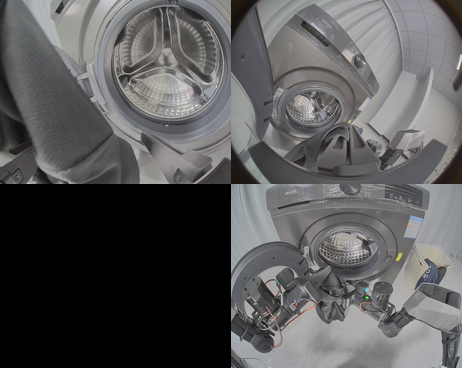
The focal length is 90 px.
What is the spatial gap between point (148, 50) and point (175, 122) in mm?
337

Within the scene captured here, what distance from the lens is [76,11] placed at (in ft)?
0.598

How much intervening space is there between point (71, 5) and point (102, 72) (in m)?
0.224

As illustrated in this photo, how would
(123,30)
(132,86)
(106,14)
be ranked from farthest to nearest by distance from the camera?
(132,86) → (123,30) → (106,14)

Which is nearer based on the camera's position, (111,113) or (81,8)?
(81,8)

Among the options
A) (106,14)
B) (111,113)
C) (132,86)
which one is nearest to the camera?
(106,14)

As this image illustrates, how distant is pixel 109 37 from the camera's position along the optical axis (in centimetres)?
18.7

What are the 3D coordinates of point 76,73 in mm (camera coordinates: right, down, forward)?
(-106, -51, 235)

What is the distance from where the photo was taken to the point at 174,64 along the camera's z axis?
38.5 centimetres

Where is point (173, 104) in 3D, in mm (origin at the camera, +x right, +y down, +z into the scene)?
(288, 62, 432)

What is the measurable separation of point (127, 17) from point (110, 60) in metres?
0.127

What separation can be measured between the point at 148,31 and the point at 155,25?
45 millimetres

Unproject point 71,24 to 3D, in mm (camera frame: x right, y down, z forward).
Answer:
(-124, -205, 213)

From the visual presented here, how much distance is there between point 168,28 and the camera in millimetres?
327

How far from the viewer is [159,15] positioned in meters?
0.323

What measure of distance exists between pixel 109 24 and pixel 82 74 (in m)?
0.152

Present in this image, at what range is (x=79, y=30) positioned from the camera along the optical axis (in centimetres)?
21.2

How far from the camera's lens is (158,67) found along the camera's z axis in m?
0.427

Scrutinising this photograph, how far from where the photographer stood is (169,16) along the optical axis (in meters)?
0.302

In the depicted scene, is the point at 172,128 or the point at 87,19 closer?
the point at 87,19

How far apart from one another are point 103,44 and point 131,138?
0.296 m

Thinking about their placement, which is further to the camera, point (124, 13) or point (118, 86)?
point (118, 86)

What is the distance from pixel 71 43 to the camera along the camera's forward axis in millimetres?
253
